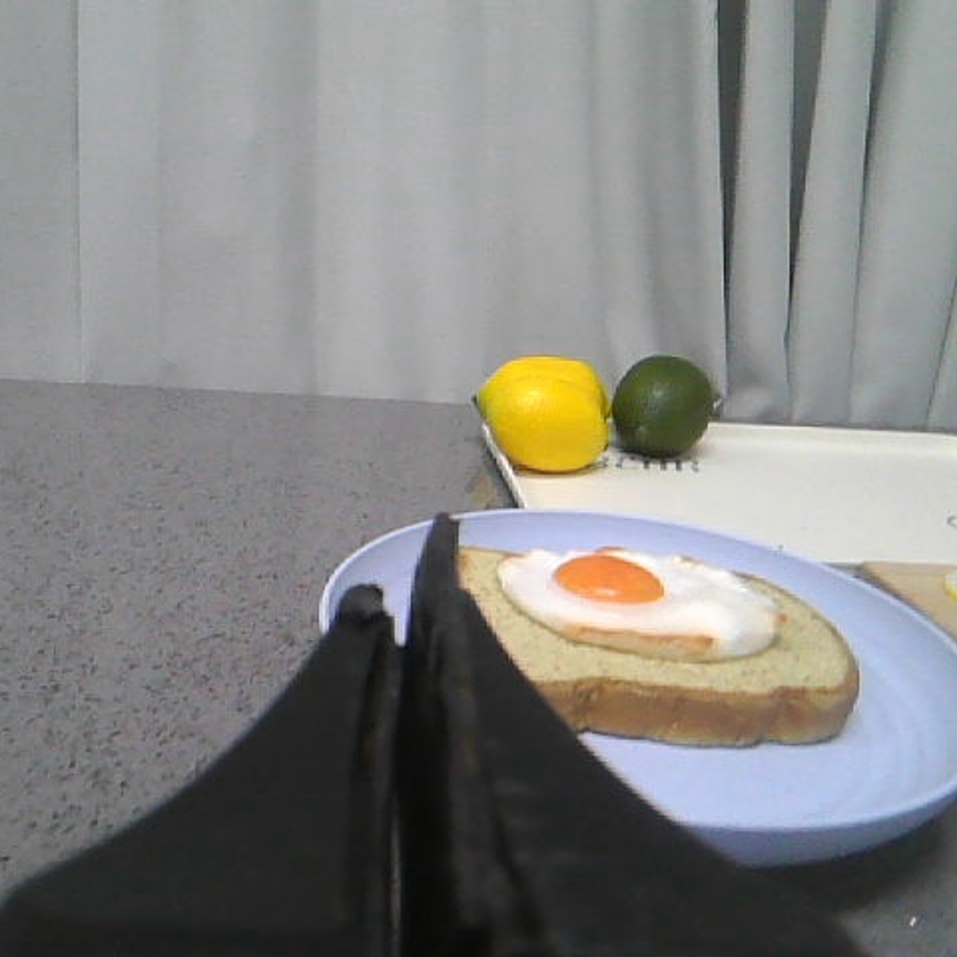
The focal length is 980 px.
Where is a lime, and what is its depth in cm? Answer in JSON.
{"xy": [662, 403], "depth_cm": 64.5}
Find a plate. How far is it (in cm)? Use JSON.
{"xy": [916, 742], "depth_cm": 32.1}
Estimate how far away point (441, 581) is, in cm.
11.9
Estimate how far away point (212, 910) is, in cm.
5.6
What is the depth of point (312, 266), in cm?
77.4
